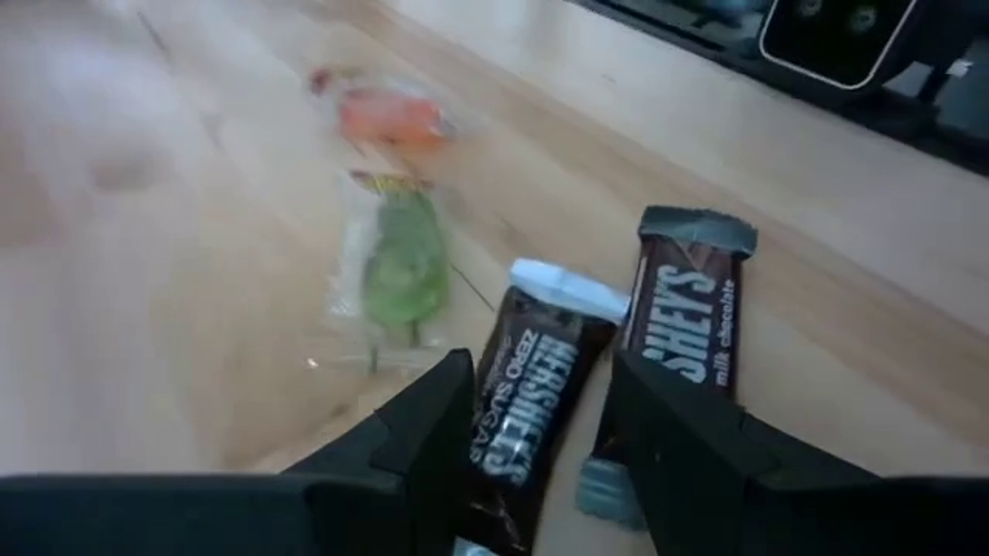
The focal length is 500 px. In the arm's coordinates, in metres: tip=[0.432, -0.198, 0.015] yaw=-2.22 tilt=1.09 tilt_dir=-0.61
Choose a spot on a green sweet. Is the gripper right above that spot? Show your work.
Green sweet: at (405, 263)
Going straight down, the gripper lands at: (545, 382)
Offset right in the picture ≈ -0.039 m
Offset up in the picture ≈ 0.045 m
Picture right, in the arm's axes = (cos(yaw), sin(yaw)) = (cos(-2.22), sin(-2.22)) = (-0.605, -0.797)
Picture up, in the arm's axes = (-sin(yaw), cos(yaw)) = (0.797, -0.605)
Move = offset right * picture right + offset up * picture up = -0.039 * (-0.605, -0.797) + 0.045 * (0.797, -0.605) = (0.059, 0.004) m
Goal = tip + move = (0.432, -0.198) + (0.059, 0.004) = (0.491, -0.194) m
Distance to move = sqrt(0.059^2 + 0.004^2) = 0.059 m
Lined up (within 0.02 m)? 0.059 >= 0.02, so no
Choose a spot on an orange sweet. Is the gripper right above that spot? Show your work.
Orange sweet: at (387, 111)
Going straight down, the gripper lands at: (545, 382)
Offset right in the picture ≈ -0.055 m
Offset up in the picture ≈ 0.120 m
Picture right, in the arm's axes = (cos(yaw), sin(yaw)) = (cos(-2.22), sin(-2.22)) = (-0.605, -0.797)
Picture up, in the arm's axes = (-sin(yaw), cos(yaw)) = (0.797, -0.605)
Move = offset right * picture right + offset up * picture up = -0.055 * (-0.605, -0.797) + 0.120 * (0.797, -0.605) = (0.129, -0.029) m
Goal = tip + move = (0.432, -0.198) + (0.129, -0.029) = (0.561, -0.227) m
Distance to move = sqrt(0.129^2 + (-0.029)^2) = 0.132 m
Lined up (within 0.02 m)? 0.132 >= 0.02, so no
